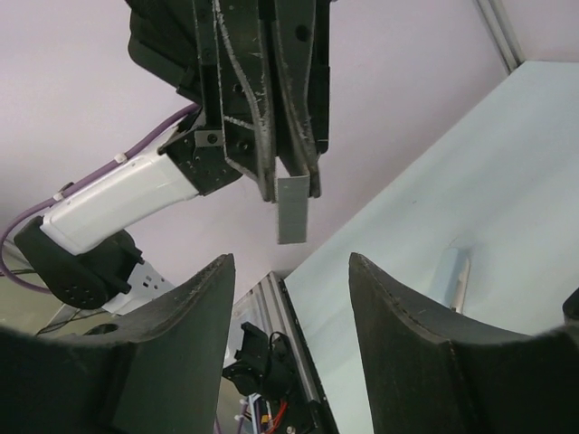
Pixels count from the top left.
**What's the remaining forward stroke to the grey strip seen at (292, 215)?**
1.5 centimeters ahead.

